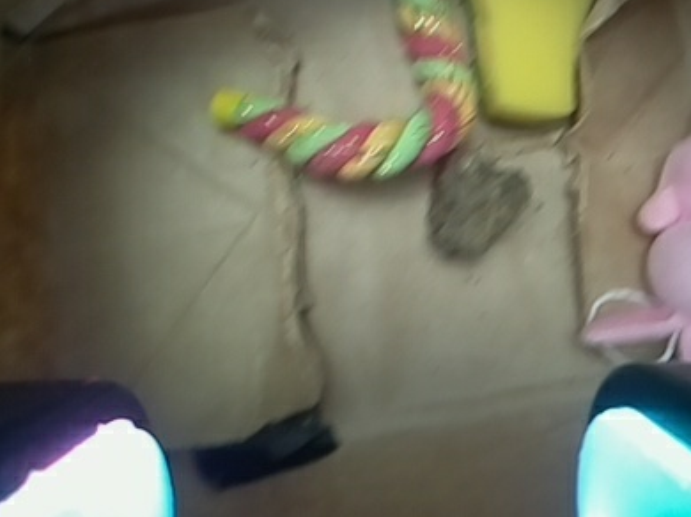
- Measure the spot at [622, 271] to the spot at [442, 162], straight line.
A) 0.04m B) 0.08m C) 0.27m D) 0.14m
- B
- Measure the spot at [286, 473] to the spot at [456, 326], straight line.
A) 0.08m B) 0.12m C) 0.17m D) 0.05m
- A
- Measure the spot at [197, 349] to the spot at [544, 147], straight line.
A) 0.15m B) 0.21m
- A
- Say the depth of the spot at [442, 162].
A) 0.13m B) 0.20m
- B
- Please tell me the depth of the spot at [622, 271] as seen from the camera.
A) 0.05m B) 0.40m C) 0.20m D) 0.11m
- C
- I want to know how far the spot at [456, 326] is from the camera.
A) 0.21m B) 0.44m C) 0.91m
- A
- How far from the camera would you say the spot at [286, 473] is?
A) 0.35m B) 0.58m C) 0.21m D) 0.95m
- C
